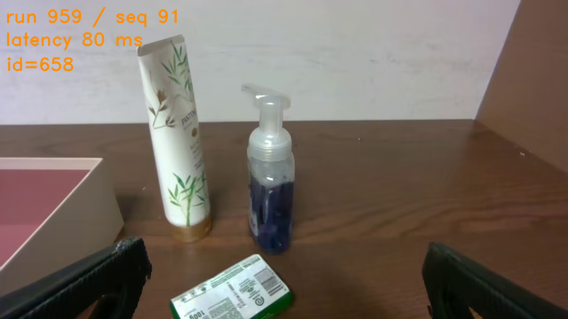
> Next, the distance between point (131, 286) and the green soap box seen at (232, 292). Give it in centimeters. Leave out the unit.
17.1
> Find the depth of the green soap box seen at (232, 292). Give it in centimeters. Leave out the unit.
24.0
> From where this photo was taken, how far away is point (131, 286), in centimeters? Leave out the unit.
8.6
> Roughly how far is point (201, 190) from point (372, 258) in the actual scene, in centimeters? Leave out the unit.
19.8
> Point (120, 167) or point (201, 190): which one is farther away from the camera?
point (120, 167)
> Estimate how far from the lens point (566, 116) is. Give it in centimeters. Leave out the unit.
47.6
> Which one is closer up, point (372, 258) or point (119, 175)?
point (372, 258)
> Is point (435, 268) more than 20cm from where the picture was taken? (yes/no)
No
